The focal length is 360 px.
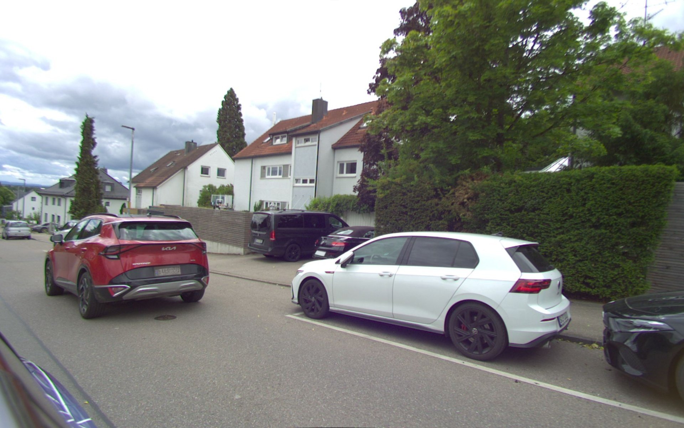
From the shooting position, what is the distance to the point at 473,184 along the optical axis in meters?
8.42

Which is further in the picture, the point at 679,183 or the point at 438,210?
the point at 438,210

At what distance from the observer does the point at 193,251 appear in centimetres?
496

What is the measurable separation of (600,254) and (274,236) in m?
9.49

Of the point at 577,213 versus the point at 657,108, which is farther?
the point at 657,108

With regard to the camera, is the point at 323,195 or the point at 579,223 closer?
the point at 579,223

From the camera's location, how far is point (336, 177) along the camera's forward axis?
22.8 meters

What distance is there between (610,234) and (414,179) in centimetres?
437

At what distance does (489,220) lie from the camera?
27.5 feet

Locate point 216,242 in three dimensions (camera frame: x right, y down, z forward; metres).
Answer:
(-1.77, 0.42, 5.24)

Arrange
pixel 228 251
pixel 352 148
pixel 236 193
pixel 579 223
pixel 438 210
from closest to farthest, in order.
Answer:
pixel 228 251 < pixel 579 223 < pixel 438 210 < pixel 352 148 < pixel 236 193

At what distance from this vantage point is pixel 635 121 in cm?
1037

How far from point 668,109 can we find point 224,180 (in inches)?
1479

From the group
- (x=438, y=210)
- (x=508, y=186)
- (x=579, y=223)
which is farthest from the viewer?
(x=438, y=210)

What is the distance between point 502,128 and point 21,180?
49139 mm

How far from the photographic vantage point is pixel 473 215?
27.6ft

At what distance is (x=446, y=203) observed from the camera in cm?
861

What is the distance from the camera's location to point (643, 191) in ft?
20.3

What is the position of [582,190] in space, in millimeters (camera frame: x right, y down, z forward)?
(4701, -408, 6799)

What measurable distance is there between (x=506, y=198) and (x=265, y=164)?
920 inches

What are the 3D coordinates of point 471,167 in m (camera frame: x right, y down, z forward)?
(3.82, -1.23, 10.05)

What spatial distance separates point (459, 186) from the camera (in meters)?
8.94

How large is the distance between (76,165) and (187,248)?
44117 millimetres
